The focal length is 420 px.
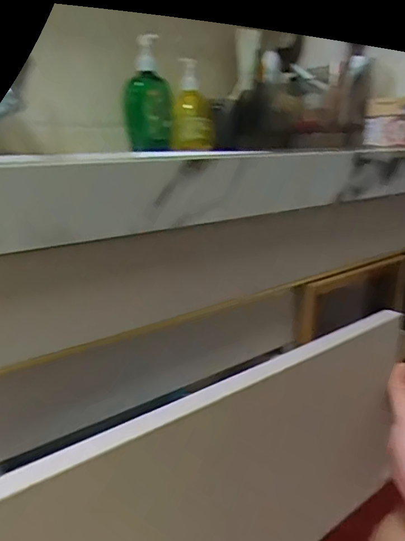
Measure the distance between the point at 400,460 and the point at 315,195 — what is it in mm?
285

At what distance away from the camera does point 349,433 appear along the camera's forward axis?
0.350 meters

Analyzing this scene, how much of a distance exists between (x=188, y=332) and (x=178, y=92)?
0.636m

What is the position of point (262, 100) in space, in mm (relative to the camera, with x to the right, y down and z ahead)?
(122, -348, 853)

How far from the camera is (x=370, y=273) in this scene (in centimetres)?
50.5

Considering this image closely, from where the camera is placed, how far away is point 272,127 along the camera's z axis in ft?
2.844

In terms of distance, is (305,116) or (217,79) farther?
(217,79)

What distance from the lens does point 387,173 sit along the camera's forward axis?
1.576 feet

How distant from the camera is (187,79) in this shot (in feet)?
2.723

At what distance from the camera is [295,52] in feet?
3.353

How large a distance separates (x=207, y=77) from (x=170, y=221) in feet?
2.779

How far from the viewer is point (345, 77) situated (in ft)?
2.612

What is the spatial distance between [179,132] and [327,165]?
1.814ft

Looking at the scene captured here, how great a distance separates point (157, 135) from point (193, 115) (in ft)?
0.410

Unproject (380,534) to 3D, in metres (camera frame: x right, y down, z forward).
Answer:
(0.190, 0.282, 0.444)

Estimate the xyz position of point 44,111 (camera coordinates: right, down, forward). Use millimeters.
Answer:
(-260, -261, 684)

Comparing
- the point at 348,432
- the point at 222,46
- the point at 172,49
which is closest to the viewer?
the point at 348,432

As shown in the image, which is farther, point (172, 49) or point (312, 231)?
point (172, 49)

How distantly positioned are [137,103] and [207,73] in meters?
0.375

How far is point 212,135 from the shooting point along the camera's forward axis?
854 mm

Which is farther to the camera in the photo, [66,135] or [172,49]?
[172,49]

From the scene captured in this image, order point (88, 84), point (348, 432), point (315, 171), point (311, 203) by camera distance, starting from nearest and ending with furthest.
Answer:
point (348, 432)
point (315, 171)
point (311, 203)
point (88, 84)

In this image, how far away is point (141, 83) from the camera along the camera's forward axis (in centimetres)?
73.1
